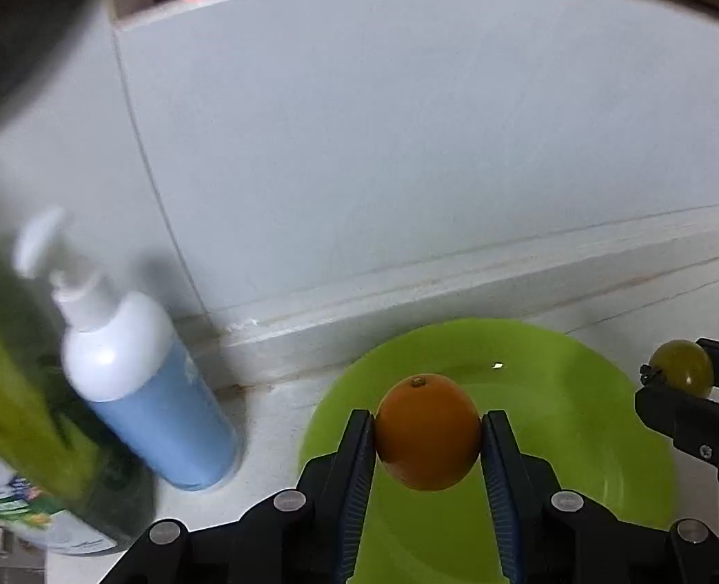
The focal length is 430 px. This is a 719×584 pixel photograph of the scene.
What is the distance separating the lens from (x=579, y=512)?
0.206 feet

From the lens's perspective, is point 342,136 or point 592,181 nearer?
point 342,136

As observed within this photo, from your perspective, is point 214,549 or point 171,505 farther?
point 171,505

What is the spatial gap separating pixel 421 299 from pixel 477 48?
166 mm

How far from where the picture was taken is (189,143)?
0.199 metres

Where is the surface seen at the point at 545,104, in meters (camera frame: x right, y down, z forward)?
(0.110, -0.118, 0.224)

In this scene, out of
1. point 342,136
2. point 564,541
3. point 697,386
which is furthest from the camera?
point 342,136

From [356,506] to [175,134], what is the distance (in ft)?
0.634

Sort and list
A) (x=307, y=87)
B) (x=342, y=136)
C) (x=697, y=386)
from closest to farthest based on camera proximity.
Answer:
(x=697, y=386) < (x=307, y=87) < (x=342, y=136)

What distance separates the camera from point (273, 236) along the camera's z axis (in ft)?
0.812

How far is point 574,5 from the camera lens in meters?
0.182

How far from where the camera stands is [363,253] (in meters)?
0.270

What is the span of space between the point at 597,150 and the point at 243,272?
0.252 meters

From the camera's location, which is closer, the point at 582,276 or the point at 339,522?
the point at 339,522

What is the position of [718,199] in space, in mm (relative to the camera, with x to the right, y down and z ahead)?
(359, -103, 310)

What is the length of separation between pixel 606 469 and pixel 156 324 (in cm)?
25.6

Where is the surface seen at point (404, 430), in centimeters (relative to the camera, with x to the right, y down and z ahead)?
(1.1, 3.4, 10.1)

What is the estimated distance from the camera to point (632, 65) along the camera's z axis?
8.27 inches

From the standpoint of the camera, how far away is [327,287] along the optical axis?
280 mm

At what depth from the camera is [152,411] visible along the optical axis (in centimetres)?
17.7

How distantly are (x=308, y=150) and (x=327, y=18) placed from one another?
72 millimetres

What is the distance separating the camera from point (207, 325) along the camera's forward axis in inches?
10.81

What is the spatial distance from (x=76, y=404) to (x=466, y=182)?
26.0 cm
